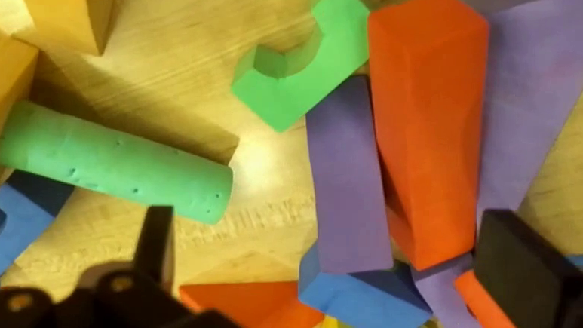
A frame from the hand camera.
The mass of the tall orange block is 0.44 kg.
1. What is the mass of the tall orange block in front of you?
0.44 kg
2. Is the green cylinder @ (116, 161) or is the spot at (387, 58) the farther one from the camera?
green cylinder @ (116, 161)
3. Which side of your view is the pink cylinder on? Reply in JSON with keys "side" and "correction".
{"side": "left", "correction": "The cylinder is green, not pink."}
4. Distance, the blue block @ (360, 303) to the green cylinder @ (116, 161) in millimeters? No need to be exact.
169
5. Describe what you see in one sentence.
Colorful blocks in green, purple, orange, blue and yellow lie scattered and overlapping on a light wooden surface, with dark gripper fingers at the bottom.
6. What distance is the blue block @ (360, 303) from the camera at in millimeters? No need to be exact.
343
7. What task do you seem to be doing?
Probably picking up or sorting blocks
